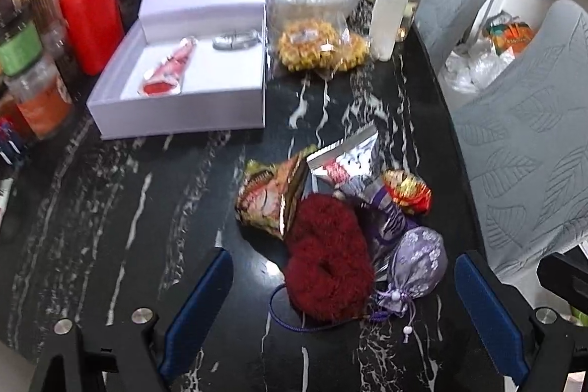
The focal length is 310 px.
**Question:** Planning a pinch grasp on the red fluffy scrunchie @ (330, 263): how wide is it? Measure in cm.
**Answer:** Best guess: 6.4 cm.

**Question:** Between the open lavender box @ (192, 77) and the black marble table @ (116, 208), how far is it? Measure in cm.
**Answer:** roughly 21.4 cm

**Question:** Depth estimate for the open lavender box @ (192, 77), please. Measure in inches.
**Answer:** 15.3 in.

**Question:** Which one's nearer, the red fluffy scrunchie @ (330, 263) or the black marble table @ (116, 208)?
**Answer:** The nearer one is the red fluffy scrunchie.

